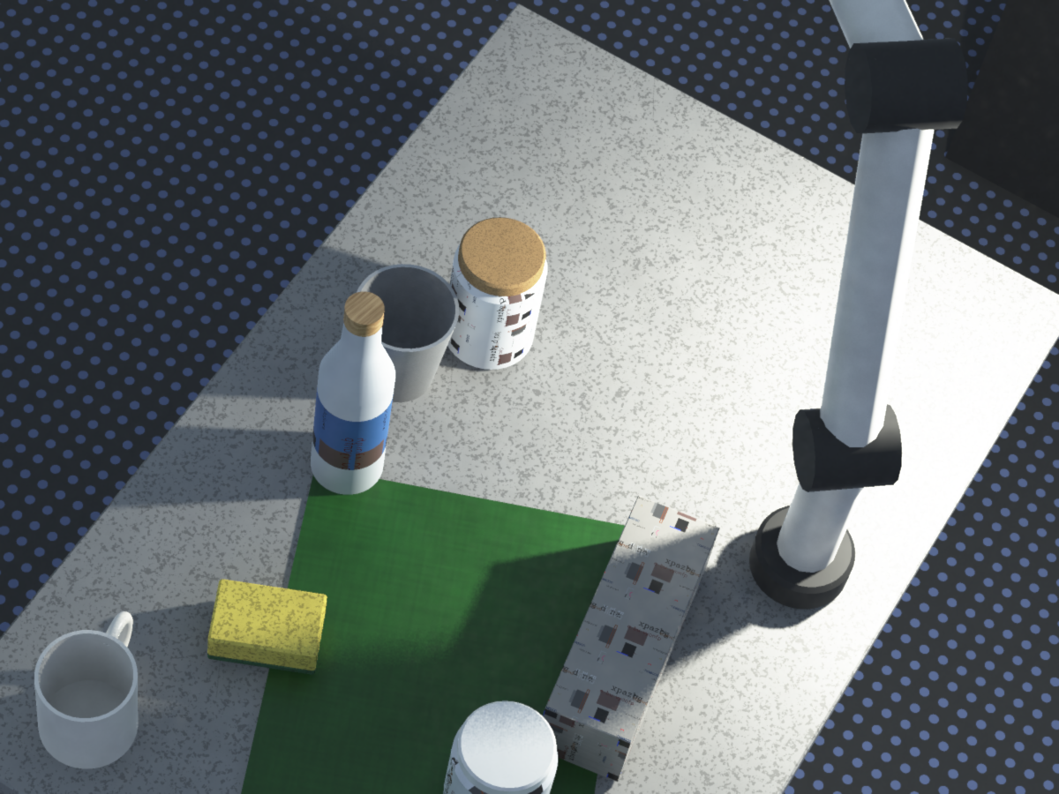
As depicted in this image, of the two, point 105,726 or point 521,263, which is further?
point 521,263

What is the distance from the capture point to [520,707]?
2.106 meters

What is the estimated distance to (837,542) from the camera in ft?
7.339

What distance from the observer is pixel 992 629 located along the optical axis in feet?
10.342

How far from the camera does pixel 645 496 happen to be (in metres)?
2.330

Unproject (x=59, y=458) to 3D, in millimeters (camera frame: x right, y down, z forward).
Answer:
(-525, 68, 3133)

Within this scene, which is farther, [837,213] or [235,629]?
[837,213]

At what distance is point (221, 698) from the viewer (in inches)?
86.19

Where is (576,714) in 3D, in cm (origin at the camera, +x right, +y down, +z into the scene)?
(3.6, 24.1, 213.3)

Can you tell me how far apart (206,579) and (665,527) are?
1.210ft

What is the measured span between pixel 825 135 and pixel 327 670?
149.5cm

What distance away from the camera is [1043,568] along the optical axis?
320.2 centimetres

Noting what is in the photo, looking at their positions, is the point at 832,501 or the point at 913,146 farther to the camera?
the point at 832,501

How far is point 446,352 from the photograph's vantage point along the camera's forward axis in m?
2.382

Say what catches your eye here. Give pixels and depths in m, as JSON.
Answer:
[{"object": "jar", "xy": [502, 752], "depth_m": 2.085}, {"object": "sponge", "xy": [266, 626], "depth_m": 2.186}]

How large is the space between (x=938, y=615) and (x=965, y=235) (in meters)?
0.533

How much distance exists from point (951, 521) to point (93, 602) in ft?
4.263

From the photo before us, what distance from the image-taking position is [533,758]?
2.085 meters
